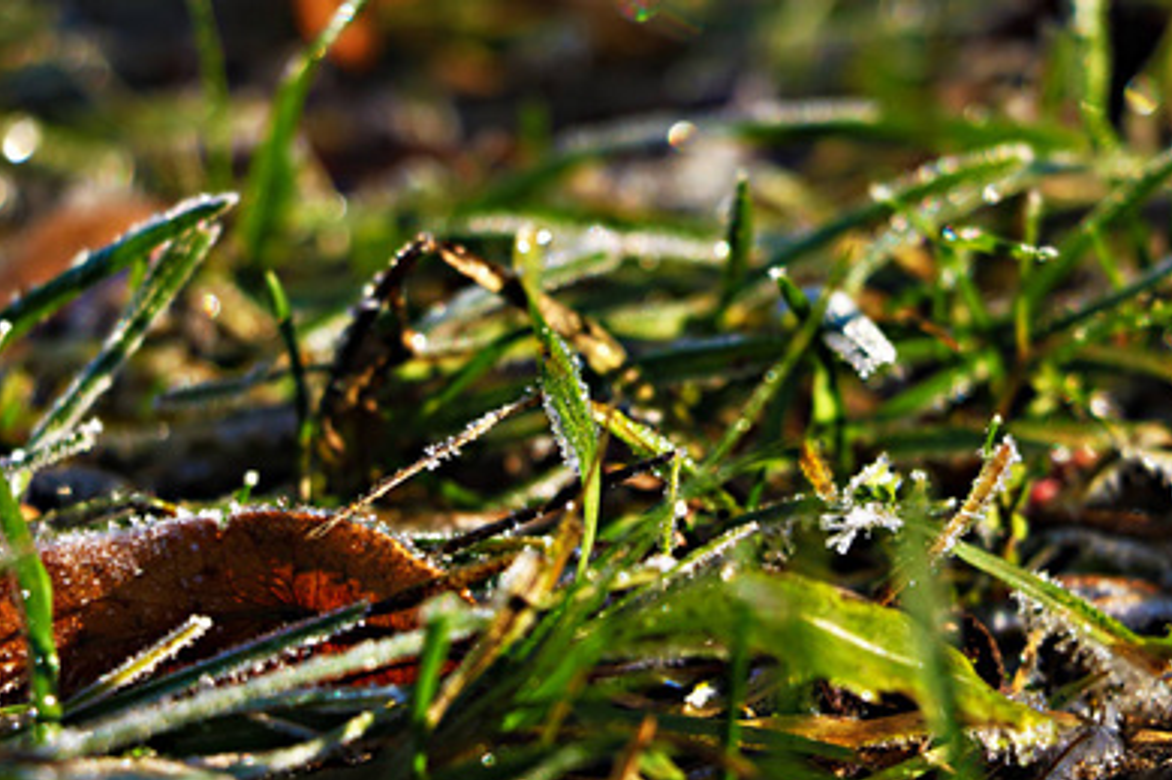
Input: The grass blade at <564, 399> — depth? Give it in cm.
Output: about 15.9 cm
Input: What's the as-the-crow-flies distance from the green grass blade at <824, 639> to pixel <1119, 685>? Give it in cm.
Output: about 3.1 cm
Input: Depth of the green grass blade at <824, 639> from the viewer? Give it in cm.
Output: about 14.2 cm
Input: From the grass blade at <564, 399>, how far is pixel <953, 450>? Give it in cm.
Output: about 4.7 cm
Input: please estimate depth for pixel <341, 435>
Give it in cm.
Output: about 18.3 cm
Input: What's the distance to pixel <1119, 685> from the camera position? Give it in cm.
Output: about 15.3 cm
